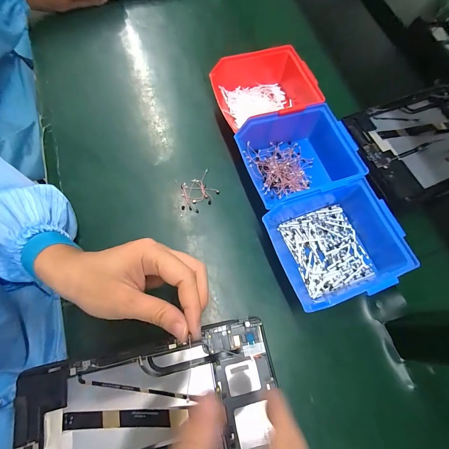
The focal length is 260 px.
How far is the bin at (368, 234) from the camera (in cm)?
32.3
